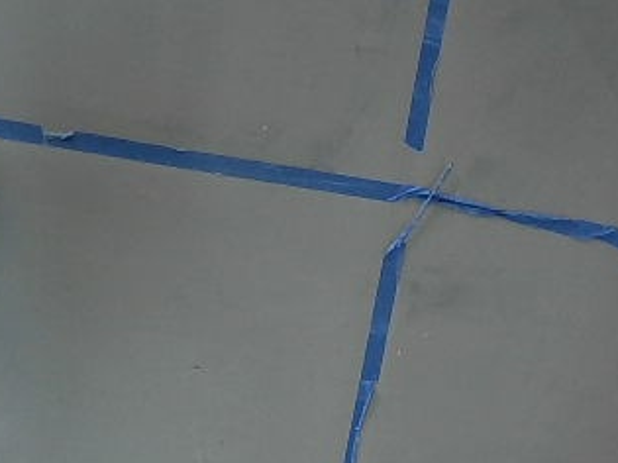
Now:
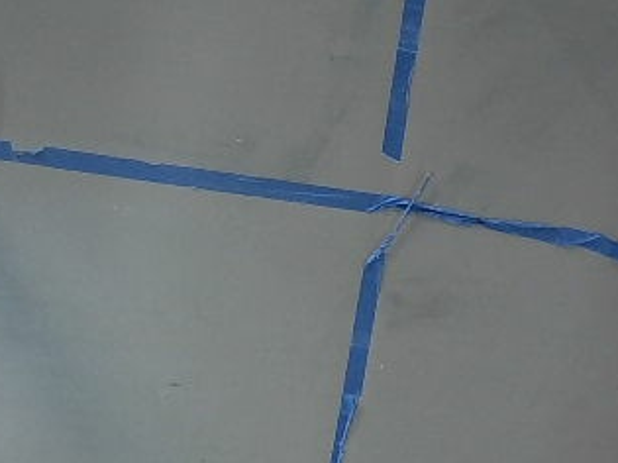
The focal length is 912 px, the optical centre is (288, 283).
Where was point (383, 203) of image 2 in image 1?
[404, 193]
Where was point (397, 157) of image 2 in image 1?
[418, 148]
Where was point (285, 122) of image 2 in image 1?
[310, 112]
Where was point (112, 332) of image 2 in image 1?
[136, 315]
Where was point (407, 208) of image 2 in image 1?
[427, 199]
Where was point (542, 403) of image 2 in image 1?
[555, 392]
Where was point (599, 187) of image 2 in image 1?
[616, 181]
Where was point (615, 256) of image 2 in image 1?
out of view
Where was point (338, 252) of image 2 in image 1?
[359, 240]
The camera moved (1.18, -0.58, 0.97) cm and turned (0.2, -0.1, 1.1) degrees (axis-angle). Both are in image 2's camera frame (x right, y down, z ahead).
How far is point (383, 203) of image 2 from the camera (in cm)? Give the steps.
In image 1: (404, 193)
Lens distortion: small
With the camera's turn undone = (404, 193) rotated by (-0.2, 0.1, -1.1) degrees = (404, 194)
Shift in x = 404 − 383 = 21 px
Pixels from centre = 404 − 288 = 116 px
Depth = (focal length × move right − pixels from centre × move ahead) / shift = (912 × 1.18 − 116 × 0.97) / 21 = (1076.16 − 112.52) / 21 = 963.64 / 21 = 45.9 cm
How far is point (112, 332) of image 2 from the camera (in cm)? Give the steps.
In image 1: (136, 315)
Lens distortion: small
With the camera's turn undone = (136, 315) rotated by (-0.2, 0.1, -1.1) degrees = (138, 321)
Shift in x = 138 − 112 = 26 px
Pixels from centre = 138 − 288 = -150 px
Depth = (focal length × move right − pixels from centre × move ahead) / shift = (912 × 1.18 − (-150) × 0.97) / 26 = (1076.16 − (-145.5)) / 26 = 1221.66 / 26 = 47.0 cm
